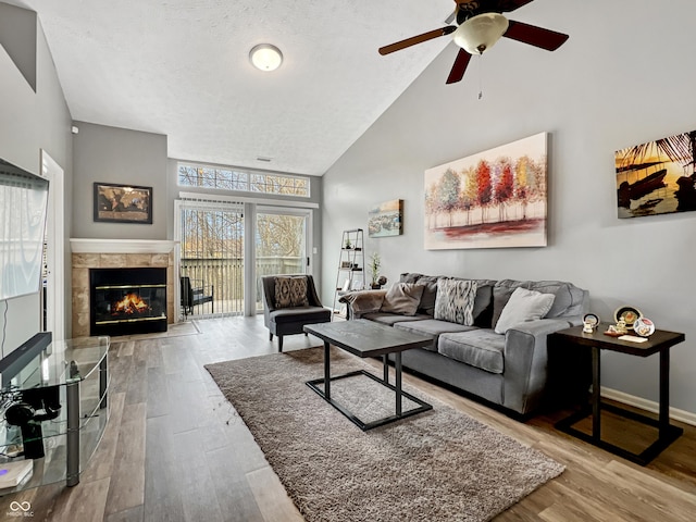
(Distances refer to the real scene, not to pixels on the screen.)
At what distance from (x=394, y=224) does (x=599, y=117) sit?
268cm

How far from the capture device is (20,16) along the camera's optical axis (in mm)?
3062

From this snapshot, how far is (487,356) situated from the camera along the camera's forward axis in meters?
2.55

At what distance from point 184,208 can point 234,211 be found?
32.2 inches

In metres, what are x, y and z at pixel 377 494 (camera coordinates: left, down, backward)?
(-0.14, 1.09, -1.68)

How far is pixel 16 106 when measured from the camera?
260 cm

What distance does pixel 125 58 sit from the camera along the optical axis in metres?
3.81

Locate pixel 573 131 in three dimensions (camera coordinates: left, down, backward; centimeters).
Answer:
(-190, -109, -302)

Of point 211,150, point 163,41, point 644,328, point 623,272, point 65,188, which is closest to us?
point 644,328

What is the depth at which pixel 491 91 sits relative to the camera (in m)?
3.69

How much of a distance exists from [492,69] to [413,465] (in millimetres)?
3690

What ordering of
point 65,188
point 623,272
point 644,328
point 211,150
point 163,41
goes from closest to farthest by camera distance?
point 644,328 → point 623,272 → point 163,41 → point 65,188 → point 211,150

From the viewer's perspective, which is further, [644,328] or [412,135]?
[412,135]

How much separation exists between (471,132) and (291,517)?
381 centimetres

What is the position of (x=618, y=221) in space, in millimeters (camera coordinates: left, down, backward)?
(-2067, -304, -2750)

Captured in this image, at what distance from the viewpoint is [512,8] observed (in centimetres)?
207

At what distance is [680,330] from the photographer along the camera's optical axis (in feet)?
8.04

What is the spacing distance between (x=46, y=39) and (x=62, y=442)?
3.70 metres

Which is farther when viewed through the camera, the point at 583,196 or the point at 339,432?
the point at 583,196

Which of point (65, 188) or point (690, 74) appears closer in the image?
point (690, 74)

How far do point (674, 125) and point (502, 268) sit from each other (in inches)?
66.6

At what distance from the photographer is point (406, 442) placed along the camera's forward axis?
2.15 metres

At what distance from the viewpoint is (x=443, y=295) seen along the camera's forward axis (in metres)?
3.73
